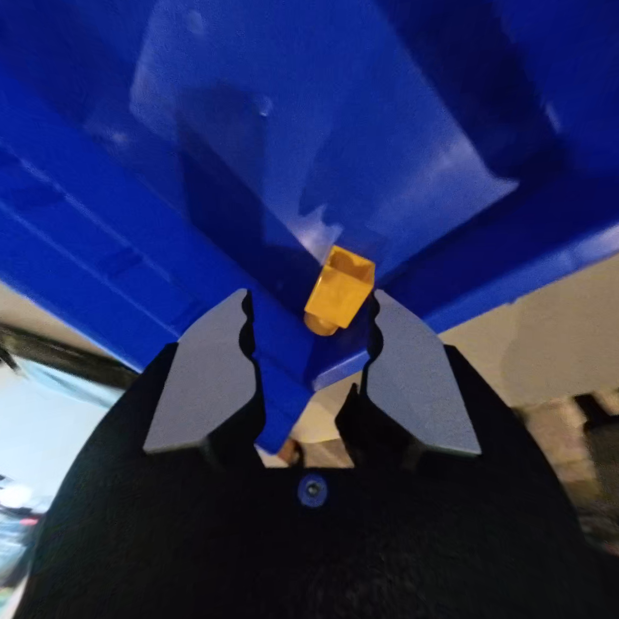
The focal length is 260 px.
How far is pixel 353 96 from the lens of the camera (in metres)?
0.13

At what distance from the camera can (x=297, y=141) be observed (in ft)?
0.48

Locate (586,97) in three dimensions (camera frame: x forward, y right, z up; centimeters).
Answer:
(9.7, 10.4, 8.0)

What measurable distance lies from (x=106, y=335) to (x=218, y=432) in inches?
3.87

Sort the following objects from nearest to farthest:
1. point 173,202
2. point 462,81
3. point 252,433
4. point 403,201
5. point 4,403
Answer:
point 252,433 → point 462,81 → point 403,201 → point 173,202 → point 4,403

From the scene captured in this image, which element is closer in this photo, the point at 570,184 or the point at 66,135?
the point at 570,184

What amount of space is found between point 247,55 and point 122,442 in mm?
172

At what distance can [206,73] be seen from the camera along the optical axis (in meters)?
0.14

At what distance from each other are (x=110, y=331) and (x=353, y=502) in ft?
0.44

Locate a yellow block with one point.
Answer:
[341,291]

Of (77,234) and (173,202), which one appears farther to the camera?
(173,202)

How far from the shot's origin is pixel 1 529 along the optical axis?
6.109 ft

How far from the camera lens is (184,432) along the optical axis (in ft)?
0.21

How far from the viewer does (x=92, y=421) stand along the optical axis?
1.329 ft

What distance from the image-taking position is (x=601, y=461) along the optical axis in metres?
0.34

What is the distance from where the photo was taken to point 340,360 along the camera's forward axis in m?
0.17

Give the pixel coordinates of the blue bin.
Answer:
(201, 134)

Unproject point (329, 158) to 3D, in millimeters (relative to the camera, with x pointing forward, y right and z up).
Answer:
(147, 11, 85)

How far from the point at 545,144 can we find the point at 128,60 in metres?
0.22
